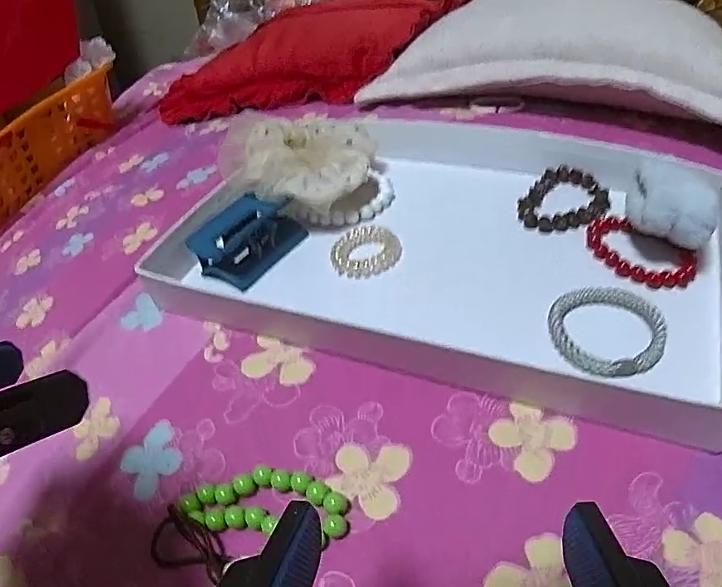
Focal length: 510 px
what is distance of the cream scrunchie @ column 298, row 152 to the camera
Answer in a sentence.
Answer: The depth is 34.1 centimetres.
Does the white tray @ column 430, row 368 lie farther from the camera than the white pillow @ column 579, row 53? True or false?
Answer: false
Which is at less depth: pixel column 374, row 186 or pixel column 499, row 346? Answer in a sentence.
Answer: Pixel column 499, row 346 is closer to the camera.
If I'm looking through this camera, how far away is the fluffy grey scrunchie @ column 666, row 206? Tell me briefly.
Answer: Around 23.4 centimetres.
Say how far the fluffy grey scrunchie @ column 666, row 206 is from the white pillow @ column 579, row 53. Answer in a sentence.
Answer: They're about 23.4 centimetres apart.
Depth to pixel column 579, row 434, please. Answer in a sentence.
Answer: It's roughly 19.3 centimetres from the lens.
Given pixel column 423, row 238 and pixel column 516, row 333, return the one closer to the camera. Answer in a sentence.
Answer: Pixel column 516, row 333 is closest.
